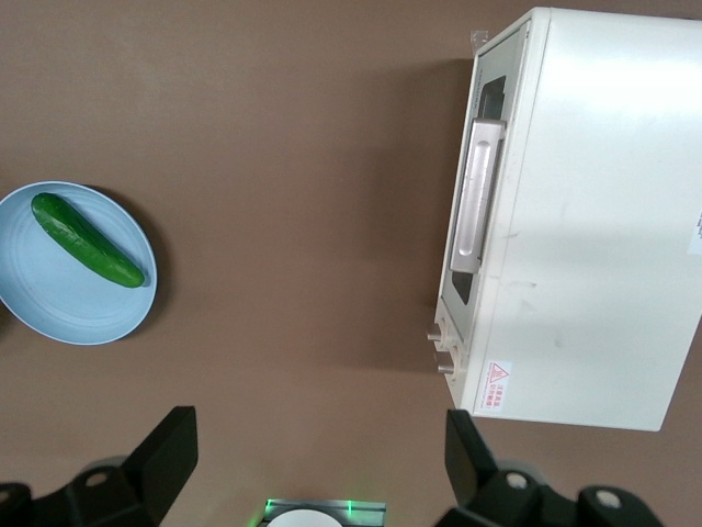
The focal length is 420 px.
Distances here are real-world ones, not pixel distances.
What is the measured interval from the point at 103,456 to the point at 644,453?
86.1 cm

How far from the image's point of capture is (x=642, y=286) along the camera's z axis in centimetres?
36.5

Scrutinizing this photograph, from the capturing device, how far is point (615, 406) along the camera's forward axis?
0.402m

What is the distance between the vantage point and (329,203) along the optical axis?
554 mm

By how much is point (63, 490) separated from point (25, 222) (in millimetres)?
593

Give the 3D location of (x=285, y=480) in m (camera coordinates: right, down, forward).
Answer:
(-0.114, 0.352, 0.684)

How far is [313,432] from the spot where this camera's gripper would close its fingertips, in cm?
54.7

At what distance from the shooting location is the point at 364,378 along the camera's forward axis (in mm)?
630

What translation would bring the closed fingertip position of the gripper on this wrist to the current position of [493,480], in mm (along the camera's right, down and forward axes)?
(41, -3, -58)

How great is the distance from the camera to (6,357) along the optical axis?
0.616m

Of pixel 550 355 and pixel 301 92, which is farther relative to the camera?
pixel 301 92

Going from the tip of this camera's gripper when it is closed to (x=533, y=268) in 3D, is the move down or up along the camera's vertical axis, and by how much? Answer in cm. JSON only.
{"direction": "up", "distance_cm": 4.9}

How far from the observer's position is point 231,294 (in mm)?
590

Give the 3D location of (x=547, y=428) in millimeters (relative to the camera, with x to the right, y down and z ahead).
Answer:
(298, 256, 652)

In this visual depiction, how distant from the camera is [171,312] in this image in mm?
597

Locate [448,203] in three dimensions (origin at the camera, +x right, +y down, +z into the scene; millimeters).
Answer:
(121, -79, 554)

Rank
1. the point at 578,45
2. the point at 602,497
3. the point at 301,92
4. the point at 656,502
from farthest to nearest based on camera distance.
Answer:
the point at 656,502 > the point at 301,92 > the point at 578,45 > the point at 602,497

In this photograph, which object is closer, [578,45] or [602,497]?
[602,497]

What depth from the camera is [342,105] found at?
519 mm

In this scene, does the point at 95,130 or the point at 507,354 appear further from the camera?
the point at 95,130

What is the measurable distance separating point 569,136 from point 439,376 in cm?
40.3

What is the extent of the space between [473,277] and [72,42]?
1.753ft

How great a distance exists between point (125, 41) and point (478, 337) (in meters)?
0.521

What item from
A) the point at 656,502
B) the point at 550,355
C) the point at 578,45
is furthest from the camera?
the point at 656,502

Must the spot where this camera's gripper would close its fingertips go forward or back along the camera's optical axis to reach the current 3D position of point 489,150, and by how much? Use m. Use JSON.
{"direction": "forward", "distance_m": 0.196}

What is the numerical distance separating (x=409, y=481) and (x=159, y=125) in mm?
644

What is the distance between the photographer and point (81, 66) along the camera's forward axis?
1.655 feet
